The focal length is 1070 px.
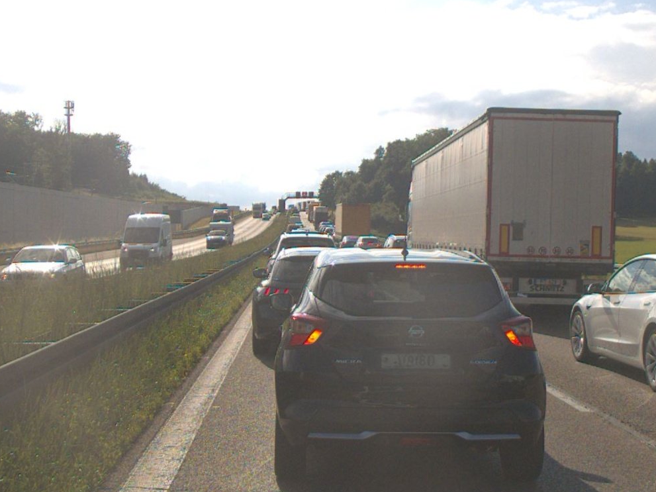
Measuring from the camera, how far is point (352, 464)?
686cm

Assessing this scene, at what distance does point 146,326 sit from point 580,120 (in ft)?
36.4

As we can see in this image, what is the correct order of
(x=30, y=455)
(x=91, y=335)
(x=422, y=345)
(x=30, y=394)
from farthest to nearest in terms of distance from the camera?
(x=91, y=335) → (x=30, y=394) → (x=422, y=345) → (x=30, y=455)

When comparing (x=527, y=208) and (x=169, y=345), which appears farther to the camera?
(x=527, y=208)

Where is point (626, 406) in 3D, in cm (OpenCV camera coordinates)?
(282, 144, 1013)

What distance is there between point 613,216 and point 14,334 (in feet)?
50.7

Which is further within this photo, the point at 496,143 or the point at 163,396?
the point at 496,143

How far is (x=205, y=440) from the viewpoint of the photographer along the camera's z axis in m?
8.29

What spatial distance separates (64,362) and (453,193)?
60.1 feet

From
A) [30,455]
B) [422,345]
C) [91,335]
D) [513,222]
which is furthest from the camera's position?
[513,222]

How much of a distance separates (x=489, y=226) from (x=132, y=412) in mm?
12664

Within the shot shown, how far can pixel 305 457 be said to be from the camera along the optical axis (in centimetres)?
659

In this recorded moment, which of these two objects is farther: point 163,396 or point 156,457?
point 163,396

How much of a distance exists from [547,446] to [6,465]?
11.4 feet

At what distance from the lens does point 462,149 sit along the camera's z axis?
2439 cm

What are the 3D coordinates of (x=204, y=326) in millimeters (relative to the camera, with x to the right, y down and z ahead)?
(-1936, 1190, 16713)

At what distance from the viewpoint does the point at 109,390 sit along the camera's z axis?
8.68m

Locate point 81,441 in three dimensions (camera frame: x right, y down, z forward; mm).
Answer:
(-1613, 1212, 6970)

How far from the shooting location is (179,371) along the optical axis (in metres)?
12.1

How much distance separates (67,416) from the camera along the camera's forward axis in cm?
668

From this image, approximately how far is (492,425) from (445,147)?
69.9 ft

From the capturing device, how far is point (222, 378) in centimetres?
1189

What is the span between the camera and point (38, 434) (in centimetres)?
615
